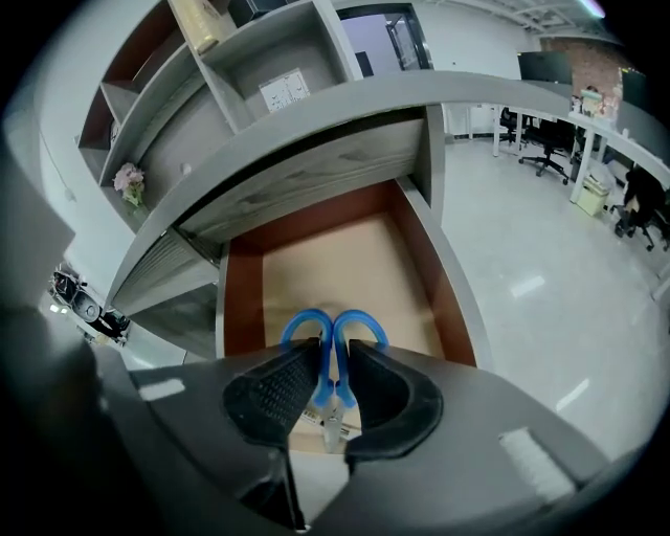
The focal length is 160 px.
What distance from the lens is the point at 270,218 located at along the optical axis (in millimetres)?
136

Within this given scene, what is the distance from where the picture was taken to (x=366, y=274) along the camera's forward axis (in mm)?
156

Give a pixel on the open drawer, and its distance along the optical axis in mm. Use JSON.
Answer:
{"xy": [345, 257], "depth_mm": 169}

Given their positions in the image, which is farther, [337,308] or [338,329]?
[337,308]

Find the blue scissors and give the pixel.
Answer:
[332,332]

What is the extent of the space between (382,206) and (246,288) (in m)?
0.175

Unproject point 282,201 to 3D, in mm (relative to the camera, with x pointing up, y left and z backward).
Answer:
(48, 43, -120)

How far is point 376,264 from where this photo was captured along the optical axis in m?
0.157

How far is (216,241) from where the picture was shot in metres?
0.144

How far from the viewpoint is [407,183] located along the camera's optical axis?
114 mm

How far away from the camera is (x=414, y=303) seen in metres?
0.133

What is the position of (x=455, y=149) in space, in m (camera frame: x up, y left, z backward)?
(1.617, -1.730, -1.660)

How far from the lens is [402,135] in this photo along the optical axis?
0.263 feet

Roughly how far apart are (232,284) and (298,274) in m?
0.071

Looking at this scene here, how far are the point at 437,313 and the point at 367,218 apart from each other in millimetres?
123

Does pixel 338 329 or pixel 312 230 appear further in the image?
pixel 312 230

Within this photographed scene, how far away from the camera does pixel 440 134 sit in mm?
71

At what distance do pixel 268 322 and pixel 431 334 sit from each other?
0.167m

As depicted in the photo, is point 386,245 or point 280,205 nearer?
point 280,205
